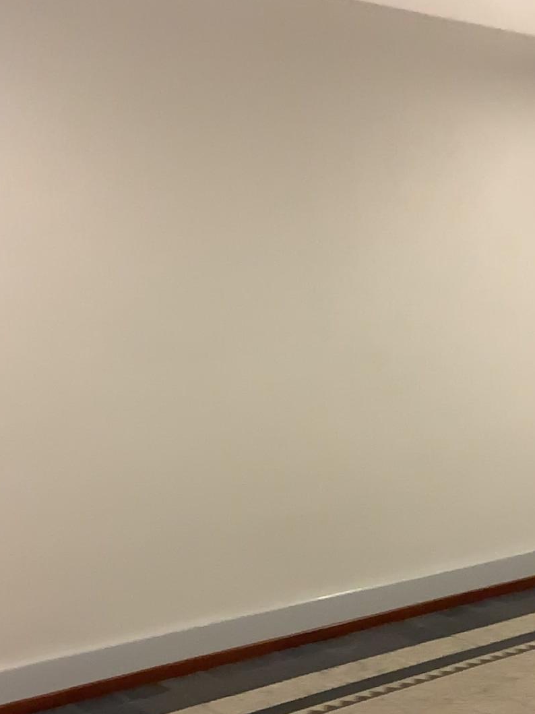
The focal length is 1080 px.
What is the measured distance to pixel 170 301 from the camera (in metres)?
4.66

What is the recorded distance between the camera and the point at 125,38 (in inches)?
177

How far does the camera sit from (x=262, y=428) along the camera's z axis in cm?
491

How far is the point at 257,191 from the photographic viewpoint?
491cm

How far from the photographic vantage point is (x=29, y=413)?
4.29 metres

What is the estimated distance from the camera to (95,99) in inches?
175

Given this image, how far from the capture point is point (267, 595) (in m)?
4.93

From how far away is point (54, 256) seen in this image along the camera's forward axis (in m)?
4.35

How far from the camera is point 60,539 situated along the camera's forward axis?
4376 mm
